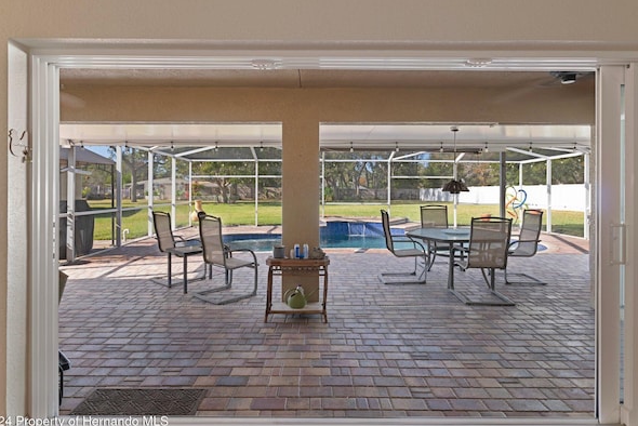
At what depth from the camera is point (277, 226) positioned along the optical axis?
13.5 metres

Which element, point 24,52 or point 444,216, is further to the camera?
point 444,216

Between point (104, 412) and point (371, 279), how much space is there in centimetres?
432

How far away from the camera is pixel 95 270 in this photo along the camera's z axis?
6929 mm

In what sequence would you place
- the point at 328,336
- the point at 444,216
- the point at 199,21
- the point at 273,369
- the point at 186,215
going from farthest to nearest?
1. the point at 186,215
2. the point at 444,216
3. the point at 328,336
4. the point at 273,369
5. the point at 199,21

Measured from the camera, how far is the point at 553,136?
8.06m

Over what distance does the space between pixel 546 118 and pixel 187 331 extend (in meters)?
4.11

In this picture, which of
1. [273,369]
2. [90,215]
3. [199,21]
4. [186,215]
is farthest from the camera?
[186,215]

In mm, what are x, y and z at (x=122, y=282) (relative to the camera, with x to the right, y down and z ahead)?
(-2669, 948, 6036)

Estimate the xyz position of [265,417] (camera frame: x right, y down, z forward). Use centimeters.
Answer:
(-29, 109, 237)

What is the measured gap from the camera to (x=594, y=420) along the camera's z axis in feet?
7.55

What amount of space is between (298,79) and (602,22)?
8.21 feet

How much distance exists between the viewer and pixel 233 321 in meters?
4.22

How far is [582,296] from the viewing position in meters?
5.25

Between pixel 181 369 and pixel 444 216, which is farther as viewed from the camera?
pixel 444 216

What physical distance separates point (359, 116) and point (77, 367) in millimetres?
3215

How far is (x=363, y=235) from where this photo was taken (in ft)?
43.3

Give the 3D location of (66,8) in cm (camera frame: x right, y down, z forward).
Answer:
(-115, -93, 202)

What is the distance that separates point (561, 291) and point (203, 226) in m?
4.44

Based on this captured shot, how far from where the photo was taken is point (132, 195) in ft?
34.1

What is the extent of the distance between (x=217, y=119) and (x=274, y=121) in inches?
21.9

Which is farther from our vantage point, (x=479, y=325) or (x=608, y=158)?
(x=479, y=325)

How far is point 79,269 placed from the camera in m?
7.03
